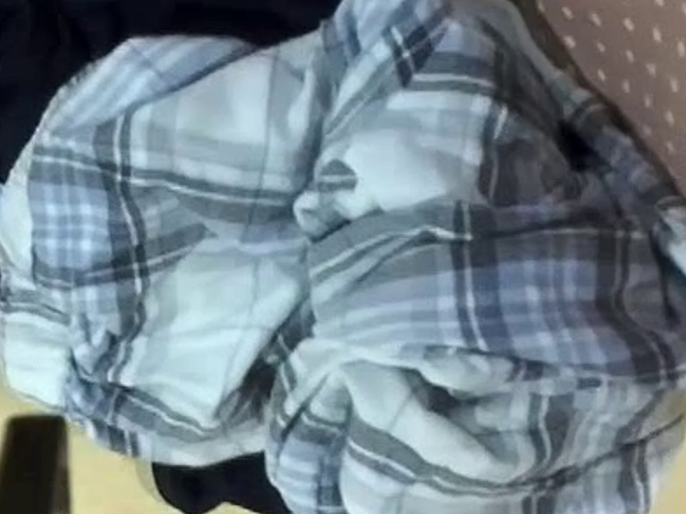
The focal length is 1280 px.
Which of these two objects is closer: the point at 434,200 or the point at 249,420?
the point at 434,200

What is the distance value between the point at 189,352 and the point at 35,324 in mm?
79

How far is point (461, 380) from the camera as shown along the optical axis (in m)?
0.398

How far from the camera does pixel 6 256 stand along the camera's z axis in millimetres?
516

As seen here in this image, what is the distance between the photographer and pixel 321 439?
453mm

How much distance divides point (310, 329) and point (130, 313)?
0.230 ft

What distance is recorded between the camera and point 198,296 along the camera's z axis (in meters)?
0.485

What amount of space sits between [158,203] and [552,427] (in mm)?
156

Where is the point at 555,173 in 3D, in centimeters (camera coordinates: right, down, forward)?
(7.0, -2.7, 44.5)

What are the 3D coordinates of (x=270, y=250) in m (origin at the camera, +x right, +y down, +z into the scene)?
(-0.027, -0.002, 0.472)

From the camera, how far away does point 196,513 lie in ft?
1.937

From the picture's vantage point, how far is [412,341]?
40.2 centimetres

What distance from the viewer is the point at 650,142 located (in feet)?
1.458

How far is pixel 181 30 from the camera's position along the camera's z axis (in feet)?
1.579

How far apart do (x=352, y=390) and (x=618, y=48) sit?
0.458ft

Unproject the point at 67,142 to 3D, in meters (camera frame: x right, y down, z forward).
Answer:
(-0.099, -0.041, 0.453)

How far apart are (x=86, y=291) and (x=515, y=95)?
0.173m

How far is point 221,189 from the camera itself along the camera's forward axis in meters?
0.451

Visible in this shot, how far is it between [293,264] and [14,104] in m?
0.130

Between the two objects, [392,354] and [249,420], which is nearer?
[392,354]

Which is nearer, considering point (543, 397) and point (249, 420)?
point (543, 397)
